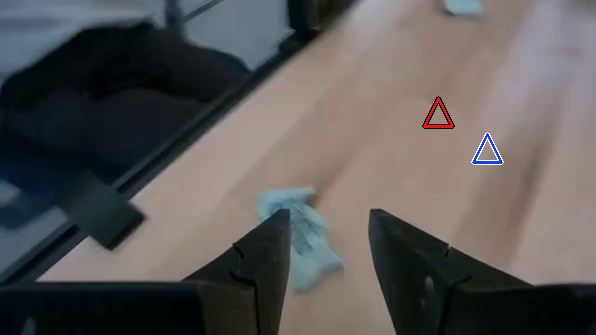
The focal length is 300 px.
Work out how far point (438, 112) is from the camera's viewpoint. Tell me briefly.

Close to 0.202 m.

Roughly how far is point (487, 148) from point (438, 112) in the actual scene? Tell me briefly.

Just about 0.039 m.

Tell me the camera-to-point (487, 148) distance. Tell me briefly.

It's roughly 0.182 m from the lens.

